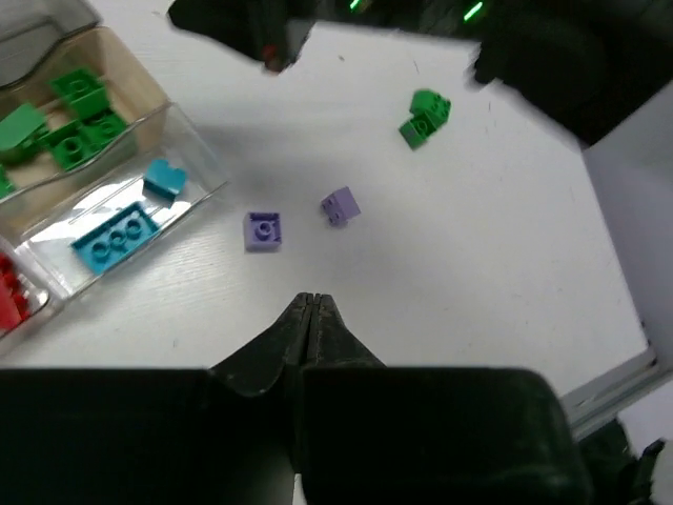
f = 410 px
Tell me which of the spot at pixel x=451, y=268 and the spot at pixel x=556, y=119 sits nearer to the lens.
spot at pixel x=556, y=119

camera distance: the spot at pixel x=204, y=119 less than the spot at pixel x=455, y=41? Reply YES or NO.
NO

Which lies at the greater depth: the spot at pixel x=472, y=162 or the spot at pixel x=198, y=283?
spot at pixel x=472, y=162

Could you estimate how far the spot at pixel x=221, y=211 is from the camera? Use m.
0.402

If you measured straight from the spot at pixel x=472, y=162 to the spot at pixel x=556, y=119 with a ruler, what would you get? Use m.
0.376

